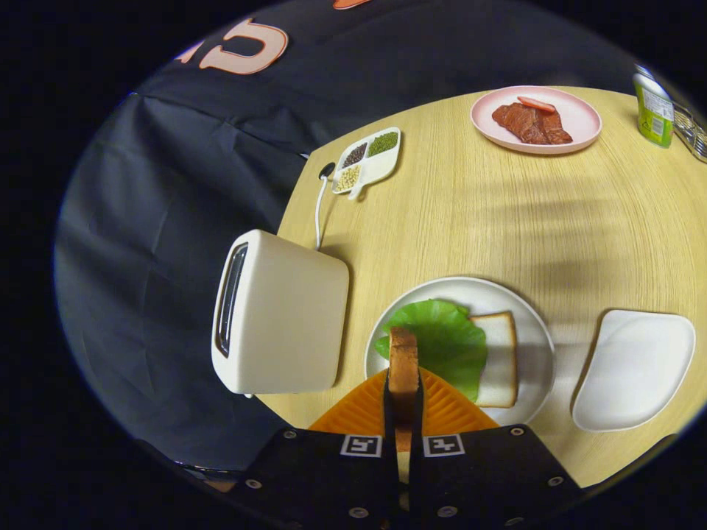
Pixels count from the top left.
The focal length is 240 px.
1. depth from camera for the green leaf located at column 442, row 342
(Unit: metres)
0.210m
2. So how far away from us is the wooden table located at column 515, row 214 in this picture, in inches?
8.6in
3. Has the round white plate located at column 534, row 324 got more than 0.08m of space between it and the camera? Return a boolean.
True
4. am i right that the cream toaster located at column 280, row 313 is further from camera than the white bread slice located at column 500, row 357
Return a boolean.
True
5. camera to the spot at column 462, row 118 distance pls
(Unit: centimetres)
31.8cm
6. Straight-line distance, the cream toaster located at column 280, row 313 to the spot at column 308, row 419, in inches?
10.5in
